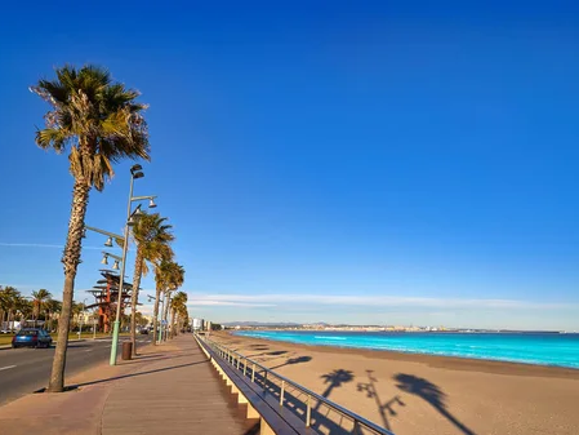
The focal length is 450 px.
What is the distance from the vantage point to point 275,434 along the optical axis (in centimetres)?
573

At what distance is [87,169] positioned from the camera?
12.9 meters

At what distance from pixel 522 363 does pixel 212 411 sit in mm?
41418

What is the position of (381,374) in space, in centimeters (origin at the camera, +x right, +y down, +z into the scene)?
(528, 903, 2566)

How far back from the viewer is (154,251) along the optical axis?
32613 mm

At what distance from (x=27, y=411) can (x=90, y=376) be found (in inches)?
270

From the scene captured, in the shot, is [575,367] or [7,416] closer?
[7,416]

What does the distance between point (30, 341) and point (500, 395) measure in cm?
3453

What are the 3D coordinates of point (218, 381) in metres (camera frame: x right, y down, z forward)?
(-2.10, 4.92, 13.78)

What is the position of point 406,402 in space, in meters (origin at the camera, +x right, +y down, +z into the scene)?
(4.16, 6.52, 15.74)

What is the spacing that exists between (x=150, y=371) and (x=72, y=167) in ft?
27.6

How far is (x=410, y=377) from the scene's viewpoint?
981 inches

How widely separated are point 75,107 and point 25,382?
8952mm

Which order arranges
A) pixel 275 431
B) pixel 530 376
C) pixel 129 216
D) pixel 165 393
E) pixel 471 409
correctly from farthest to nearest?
pixel 530 376 → pixel 129 216 → pixel 471 409 → pixel 165 393 → pixel 275 431

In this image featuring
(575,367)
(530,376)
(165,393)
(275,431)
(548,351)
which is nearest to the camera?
(275,431)

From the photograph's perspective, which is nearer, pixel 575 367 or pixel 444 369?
pixel 444 369

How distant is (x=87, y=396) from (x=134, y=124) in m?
7.34

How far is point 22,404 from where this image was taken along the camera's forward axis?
10034mm

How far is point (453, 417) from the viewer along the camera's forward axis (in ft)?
43.6

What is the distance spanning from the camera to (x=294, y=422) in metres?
6.40

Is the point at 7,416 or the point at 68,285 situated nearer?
the point at 7,416

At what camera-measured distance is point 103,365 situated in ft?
66.6

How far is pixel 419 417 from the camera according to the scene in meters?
12.9
